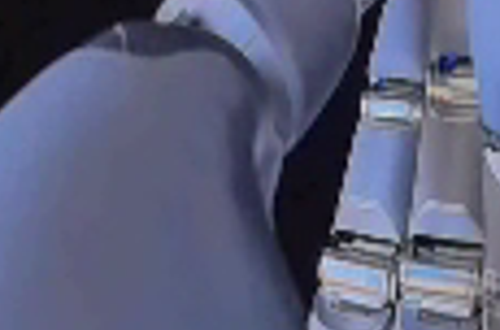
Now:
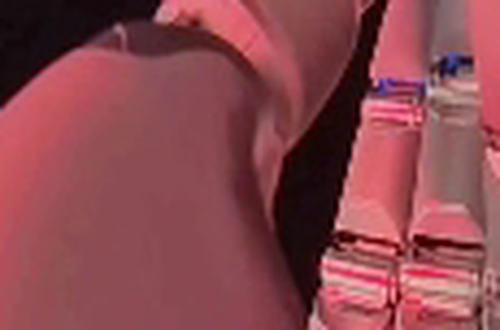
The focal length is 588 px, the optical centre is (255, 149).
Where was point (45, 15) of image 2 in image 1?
[56, 11]
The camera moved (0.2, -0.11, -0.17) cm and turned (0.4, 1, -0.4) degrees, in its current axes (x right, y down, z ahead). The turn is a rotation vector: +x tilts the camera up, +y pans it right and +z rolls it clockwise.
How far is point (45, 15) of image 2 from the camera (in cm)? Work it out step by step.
Match in image 1: (56, 11)
Lens distortion: too large to triangulate
Estimated depth ≈ 72.3 cm
